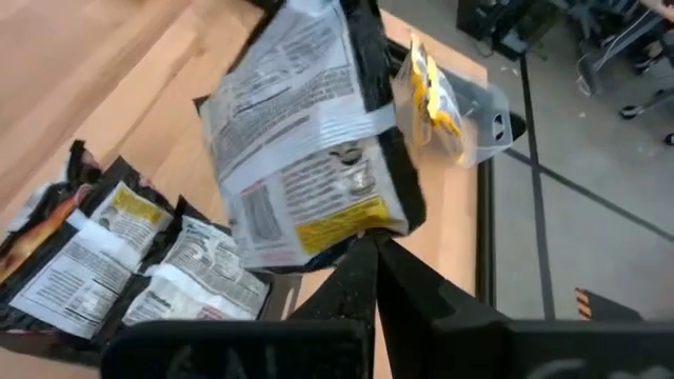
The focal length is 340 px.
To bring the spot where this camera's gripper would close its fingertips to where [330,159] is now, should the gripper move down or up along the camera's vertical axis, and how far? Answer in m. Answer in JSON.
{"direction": "up", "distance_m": 0.029}

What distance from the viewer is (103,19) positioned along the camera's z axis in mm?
444

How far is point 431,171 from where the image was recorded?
552 millimetres

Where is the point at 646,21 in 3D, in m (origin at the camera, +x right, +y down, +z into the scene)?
(2.484, -1.373, 2.720)

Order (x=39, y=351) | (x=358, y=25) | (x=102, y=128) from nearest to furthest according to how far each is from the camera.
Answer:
(x=358, y=25) → (x=39, y=351) → (x=102, y=128)

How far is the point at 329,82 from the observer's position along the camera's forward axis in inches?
4.40

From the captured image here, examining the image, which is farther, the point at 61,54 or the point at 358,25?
the point at 61,54

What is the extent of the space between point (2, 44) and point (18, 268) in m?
0.33

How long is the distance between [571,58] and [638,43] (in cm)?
100.4

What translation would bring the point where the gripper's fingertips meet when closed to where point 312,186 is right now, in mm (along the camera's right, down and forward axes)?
(-19, -20, 7)

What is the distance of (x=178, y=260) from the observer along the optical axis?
0.27 meters

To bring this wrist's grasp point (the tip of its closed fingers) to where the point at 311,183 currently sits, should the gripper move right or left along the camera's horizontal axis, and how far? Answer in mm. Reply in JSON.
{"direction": "left", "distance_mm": 20}

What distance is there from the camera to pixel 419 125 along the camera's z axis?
1.692 feet

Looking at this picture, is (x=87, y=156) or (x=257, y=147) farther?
(x=87, y=156)

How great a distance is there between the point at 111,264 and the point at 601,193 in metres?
2.87

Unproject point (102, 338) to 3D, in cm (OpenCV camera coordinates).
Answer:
(-16.1, 10.1, 23.0)

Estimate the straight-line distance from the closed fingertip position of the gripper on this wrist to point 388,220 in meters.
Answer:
0.01

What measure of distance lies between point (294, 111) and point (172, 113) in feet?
1.20

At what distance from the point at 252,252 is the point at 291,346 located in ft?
0.34

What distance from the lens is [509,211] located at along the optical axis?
1871mm

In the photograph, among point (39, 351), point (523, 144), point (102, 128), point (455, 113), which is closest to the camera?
point (39, 351)

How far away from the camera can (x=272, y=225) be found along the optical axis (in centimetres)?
12.6

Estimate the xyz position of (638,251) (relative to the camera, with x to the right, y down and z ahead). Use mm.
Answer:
(1948, 385, 2178)

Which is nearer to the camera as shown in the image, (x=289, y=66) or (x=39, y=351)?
(x=289, y=66)

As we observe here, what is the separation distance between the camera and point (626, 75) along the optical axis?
3424 mm

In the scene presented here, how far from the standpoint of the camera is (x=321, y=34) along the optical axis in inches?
4.44
